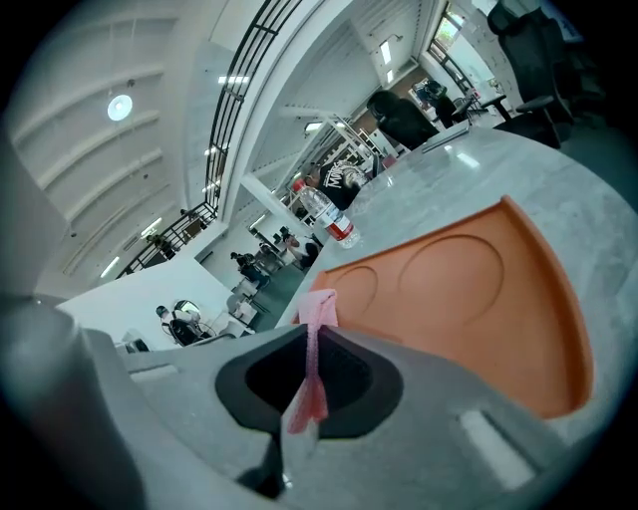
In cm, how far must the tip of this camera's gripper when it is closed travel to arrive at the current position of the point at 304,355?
2.4

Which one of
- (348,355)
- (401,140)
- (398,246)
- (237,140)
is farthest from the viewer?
(237,140)

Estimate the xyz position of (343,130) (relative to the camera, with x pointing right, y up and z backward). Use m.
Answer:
(0.364, 1.616, -1.687)

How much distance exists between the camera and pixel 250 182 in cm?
295.2

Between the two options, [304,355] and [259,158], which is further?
[259,158]

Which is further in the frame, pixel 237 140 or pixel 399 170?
pixel 237 140

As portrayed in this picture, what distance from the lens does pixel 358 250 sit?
370 mm

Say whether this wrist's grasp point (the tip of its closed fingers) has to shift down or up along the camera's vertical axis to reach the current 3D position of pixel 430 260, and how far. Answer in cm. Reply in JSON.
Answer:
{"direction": "up", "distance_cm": 4.5}

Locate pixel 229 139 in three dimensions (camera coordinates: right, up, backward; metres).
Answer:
(-1.842, 2.386, -2.521)

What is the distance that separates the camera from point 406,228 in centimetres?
27.8

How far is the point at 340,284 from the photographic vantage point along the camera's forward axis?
19.4 cm

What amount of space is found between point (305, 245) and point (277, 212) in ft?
4.220

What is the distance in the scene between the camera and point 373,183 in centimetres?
75.4

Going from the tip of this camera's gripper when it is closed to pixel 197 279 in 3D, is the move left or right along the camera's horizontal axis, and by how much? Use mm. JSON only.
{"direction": "left", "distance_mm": 2392}

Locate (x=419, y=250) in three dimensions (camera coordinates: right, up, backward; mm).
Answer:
(97, 1, -126)

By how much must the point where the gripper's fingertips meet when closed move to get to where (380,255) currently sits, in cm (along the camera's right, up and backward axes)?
(8.2, 4.8, -6.1)

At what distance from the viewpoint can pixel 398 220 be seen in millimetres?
321

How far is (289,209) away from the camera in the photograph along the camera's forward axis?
10.684ft

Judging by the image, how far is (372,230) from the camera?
38.8 centimetres

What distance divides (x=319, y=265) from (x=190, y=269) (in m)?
3.315

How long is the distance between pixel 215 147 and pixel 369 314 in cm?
427.3

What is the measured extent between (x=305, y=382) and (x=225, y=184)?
4123 millimetres

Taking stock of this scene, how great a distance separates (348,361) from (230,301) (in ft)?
10.960

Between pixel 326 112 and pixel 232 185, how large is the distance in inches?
124.65

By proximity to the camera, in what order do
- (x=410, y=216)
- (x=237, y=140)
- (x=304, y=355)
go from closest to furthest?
(x=304, y=355)
(x=410, y=216)
(x=237, y=140)

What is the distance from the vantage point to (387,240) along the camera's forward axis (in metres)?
0.303

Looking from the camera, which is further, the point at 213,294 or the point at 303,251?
the point at 213,294
